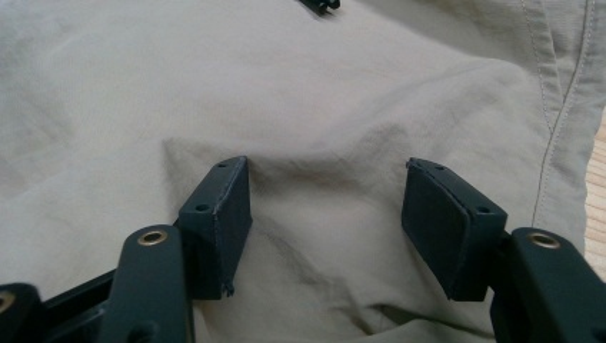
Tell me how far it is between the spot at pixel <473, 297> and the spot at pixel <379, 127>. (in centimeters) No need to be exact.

8 cm

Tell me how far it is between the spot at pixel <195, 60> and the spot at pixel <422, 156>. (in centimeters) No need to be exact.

13 cm

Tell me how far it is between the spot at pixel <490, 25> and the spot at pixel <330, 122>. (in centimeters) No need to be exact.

12 cm

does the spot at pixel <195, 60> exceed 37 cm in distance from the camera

no

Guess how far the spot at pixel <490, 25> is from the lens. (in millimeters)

178 mm

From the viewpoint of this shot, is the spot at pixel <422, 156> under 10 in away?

yes

